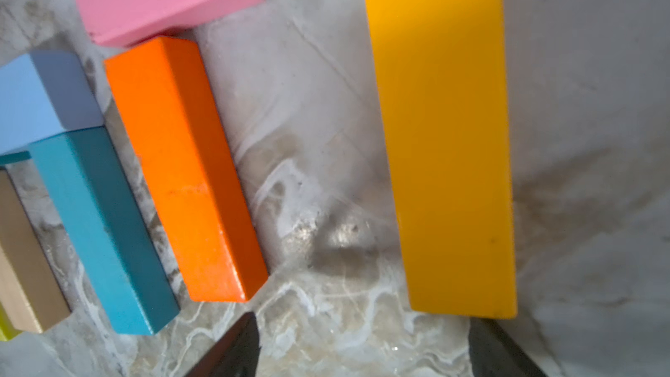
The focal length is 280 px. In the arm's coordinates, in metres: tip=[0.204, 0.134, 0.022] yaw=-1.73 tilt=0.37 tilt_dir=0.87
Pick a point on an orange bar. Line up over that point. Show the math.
Orange bar: at (157, 76)
Spot straight below the gripper: (376, 302)
Offset right in the picture ≈ -0.070 m
Offset up in the picture ≈ 0.075 m
Picture right, in the arm's axes = (cos(yaw), sin(yaw)) = (cos(-1.73), sin(-1.73)) = (-0.159, -0.987)
Picture up, in the arm's axes = (-sin(yaw), cos(yaw)) = (0.987, -0.159)
Move = offset right × picture right + offset up × picture up = -0.070 × (-0.159, -0.987) + 0.075 × (0.987, -0.159) = (0.085, 0.057) m
Target = tip + move = (0.204, 0.134) + (0.085, 0.057) = (0.289, 0.191) m
Length of the move = √(0.085² + 0.057²) = 0.102 m
Lined up before moving (within 0.02 m)? 0.102 ≥ 0.02, so no
